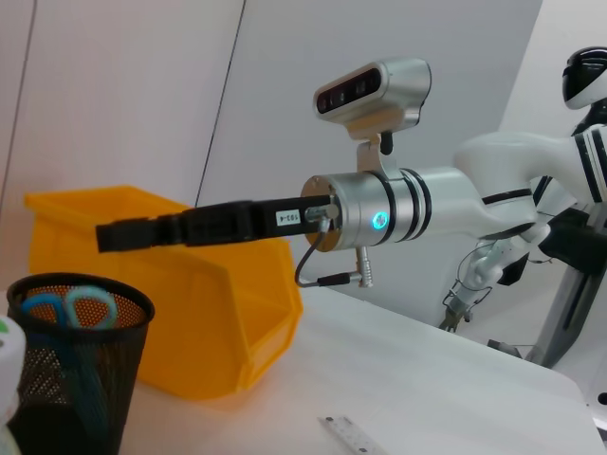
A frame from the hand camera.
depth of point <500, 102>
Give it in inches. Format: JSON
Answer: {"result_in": 30.9}
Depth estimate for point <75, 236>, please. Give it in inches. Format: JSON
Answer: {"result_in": 17.9}
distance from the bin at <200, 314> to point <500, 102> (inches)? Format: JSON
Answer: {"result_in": 21.5}
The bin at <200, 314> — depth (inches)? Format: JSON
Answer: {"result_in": 17.2}
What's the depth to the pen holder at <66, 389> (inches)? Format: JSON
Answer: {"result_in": 12.9}
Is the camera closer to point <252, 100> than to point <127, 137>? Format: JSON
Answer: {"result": false}
